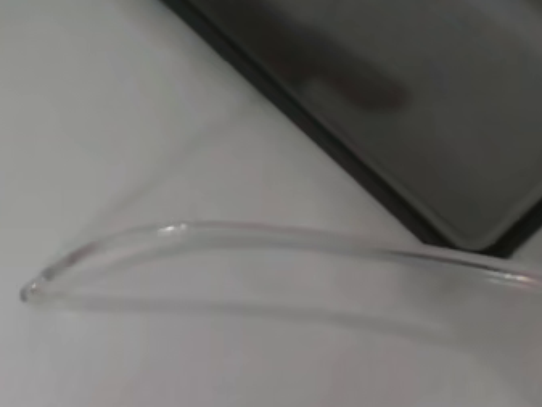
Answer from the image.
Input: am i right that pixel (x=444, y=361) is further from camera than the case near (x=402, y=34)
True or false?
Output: false
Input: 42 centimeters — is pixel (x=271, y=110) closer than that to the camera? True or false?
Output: true
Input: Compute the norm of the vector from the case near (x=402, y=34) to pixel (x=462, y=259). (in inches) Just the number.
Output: 2.5
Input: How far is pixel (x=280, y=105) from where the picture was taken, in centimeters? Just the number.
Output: 25.2
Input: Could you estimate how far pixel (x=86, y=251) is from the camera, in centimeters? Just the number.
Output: 24.6
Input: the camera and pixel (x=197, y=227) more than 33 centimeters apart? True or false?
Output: false
